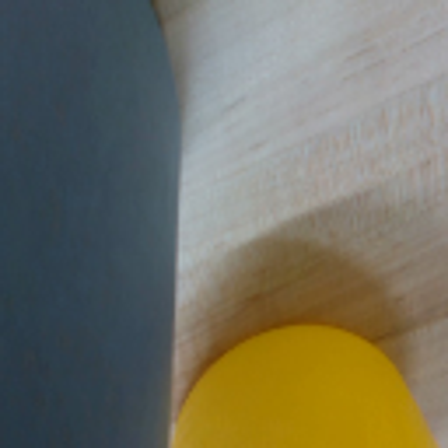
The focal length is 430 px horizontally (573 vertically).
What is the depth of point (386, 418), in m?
0.12
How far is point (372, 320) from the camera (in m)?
0.14
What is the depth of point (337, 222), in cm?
12.3
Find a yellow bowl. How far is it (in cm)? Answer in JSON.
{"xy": [302, 390], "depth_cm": 12.0}
